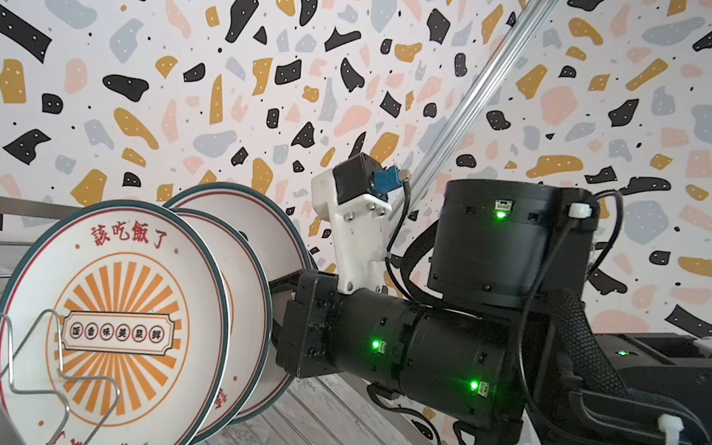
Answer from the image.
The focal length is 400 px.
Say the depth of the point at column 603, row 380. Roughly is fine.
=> Around 8 in
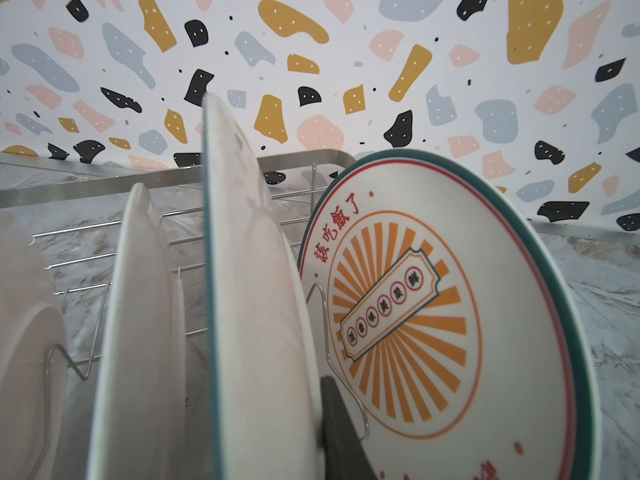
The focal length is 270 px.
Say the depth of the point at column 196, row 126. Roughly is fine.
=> Around 13 in
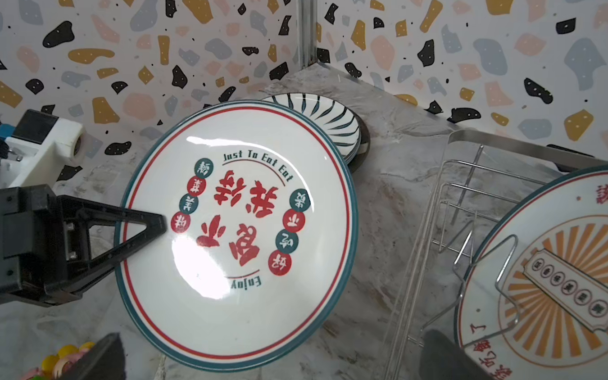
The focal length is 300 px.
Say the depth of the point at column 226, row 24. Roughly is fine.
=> Around 23 in
